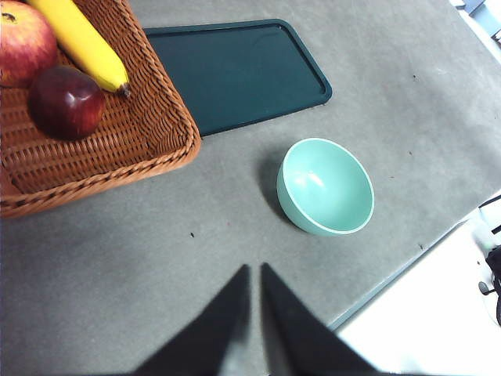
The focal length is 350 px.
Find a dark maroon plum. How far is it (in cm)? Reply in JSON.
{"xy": [66, 101], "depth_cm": 30.4}
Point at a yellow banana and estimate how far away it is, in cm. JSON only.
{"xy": [82, 40], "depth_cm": 35.8}
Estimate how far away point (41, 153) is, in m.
0.332
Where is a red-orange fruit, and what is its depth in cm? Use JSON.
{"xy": [24, 40], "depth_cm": 30.6}
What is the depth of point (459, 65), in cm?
78.4
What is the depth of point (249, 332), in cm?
34.9
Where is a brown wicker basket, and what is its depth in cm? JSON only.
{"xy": [118, 148], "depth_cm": 36.7}
